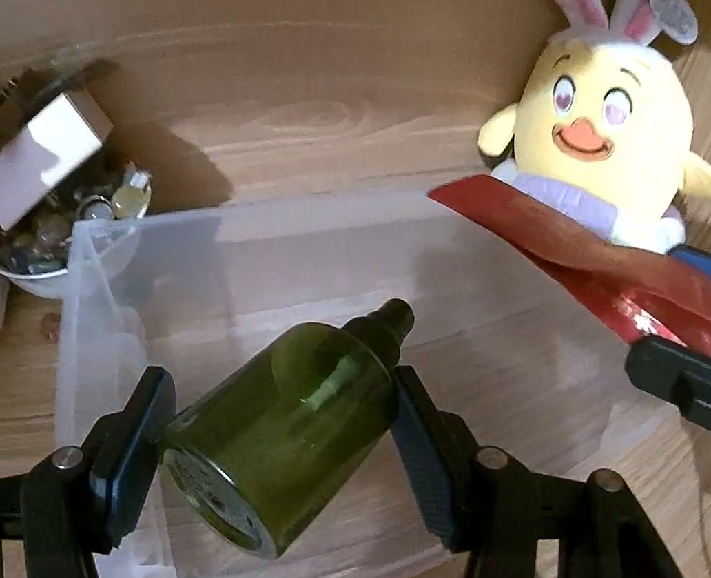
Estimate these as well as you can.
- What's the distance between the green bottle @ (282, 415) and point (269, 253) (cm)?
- 13 cm
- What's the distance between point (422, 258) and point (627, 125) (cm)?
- 17 cm
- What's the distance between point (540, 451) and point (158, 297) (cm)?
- 22 cm
